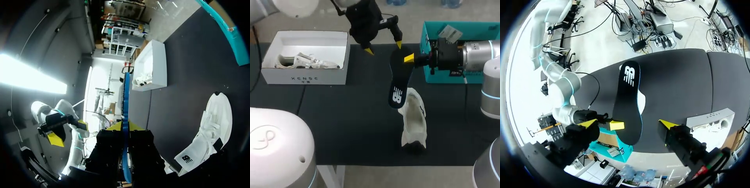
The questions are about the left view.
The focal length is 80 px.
[request] Note to self: check how much farther the spot at pixel (x=111, y=23) is from the camera than the spot at pixel (x=63, y=92). Give it in metres.
[reply] 0.46 m
[request] What's nearer the camera in this picture, the spot at pixel (x=148, y=99) or the spot at pixel (x=132, y=54)?
[reply] The spot at pixel (x=148, y=99)
[request] Tell me which of the spot at pixel (x=130, y=103) and the spot at pixel (x=176, y=93) is more distant from the lens.
[reply] The spot at pixel (x=130, y=103)
[request] What's the depth of the spot at pixel (x=143, y=31) in this frame (metres)?
[reply] 2.64 m
